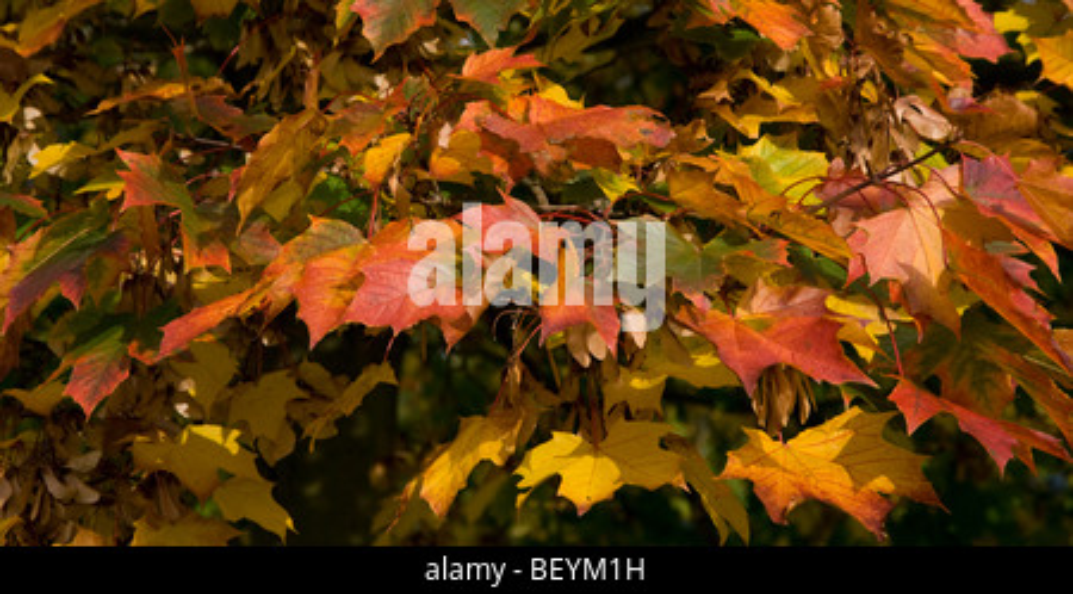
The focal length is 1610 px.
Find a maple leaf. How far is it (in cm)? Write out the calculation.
Location: (833, 468)
Opposite edges: (728, 463), (923, 475)
Apparent size = √((923 - 728)² + (475 - 463)²) = 195 px
Actual size ≈ 11.4 cm
Depth = focal length · actual size / apparent size = 1610 · 11.4 / 195 = 94.1 cm
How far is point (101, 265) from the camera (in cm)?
100.4
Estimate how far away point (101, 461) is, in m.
1.098
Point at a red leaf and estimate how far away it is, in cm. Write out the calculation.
Location: (907, 258)
Opposite edges: (876, 215), (957, 330)
Apparent size = √((957 - 876)² + (330 - 215)²) = 141 px
Actual size ≈ 7.9 cm
Depth = focal length · actual size / apparent size = 1610 · 7.9 / 141 = 90.2 cm
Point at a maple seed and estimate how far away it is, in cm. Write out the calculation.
Location: (783, 397)
Opposite edges: (764, 428), (797, 370)
Apparent size = √((797 - 764)² + (428 - 370)²) = 67 px
Actual size ≈ 3.9 cm
Depth = focal length · actual size / apparent size = 1610 · 3.9 / 67 = 93.7 cm
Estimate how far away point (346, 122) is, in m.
0.930
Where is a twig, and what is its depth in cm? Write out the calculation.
Location: (876, 180)
Opposite edges: (807, 211), (945, 146)
Apparent size = √((945 - 807)² + (211 - 146)²) = 153 px
Actual size ≈ 8.8 cm
Depth = focal length · actual size / apparent size = 1610 · 8.8 / 153 = 92.6 cm
